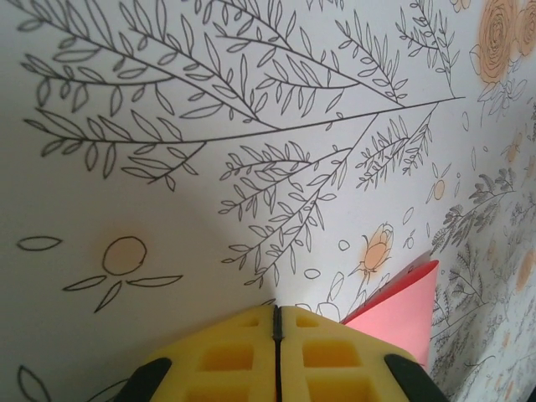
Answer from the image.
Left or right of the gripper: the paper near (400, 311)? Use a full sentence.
The paper near (400, 311) is positioned to the gripper's right.
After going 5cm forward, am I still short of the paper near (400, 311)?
no
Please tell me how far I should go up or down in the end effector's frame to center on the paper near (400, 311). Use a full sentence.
In the gripper frame, the vertical correction needed to align with the paper near (400, 311) is 3.3cm down.
